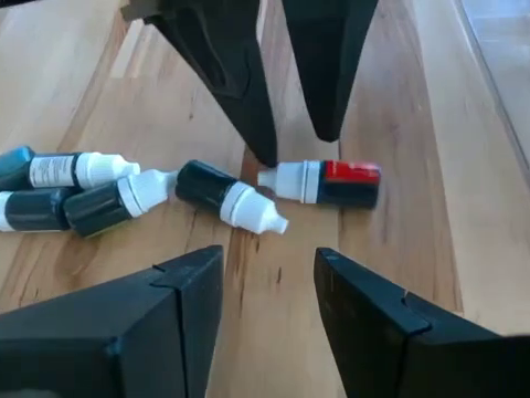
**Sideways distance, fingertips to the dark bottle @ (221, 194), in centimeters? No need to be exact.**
left: 2 centimeters

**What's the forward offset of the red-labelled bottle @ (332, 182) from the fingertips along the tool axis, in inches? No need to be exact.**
2 inches

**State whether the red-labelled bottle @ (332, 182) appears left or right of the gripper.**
right

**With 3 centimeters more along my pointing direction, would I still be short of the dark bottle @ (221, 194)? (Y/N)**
Y

